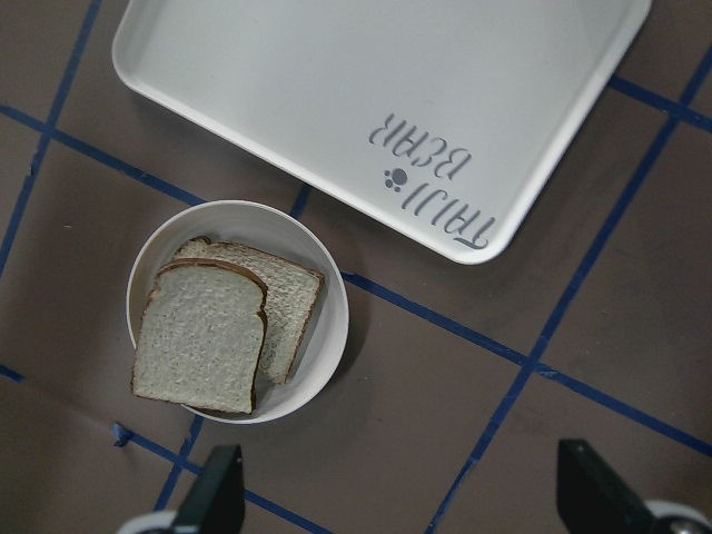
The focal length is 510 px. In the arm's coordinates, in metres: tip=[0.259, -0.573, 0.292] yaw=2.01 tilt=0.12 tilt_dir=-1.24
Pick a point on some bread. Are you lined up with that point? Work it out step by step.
Bread: pixel (204, 325)
Going straight down, the gripper lands at: (414, 305)
Gap right in the picture ≈ -0.175 m
Gap up in the picture ≈ -0.010 m
Picture right, in the arm's axes = (cos(yaw), sin(yaw)) = (cos(2.01), sin(2.01)) = (-0.425, 0.905)
Picture up, in the arm's axes = (-sin(yaw), cos(yaw)) = (-0.905, -0.425)
Move = gap right * picture right + gap up * picture up = -0.175 * (-0.425, 0.905) + (-0.010) * (-0.905, -0.425) = (0.083, -0.154) m
Goal = tip + move = (0.259, -0.573) + (0.083, -0.154) = (0.342, -0.727) m
Length of the move = sqrt(0.083^2 + (-0.154)^2) = 0.175 m
Lined up (within 0.02 m)? 0.175 >= 0.02, so no
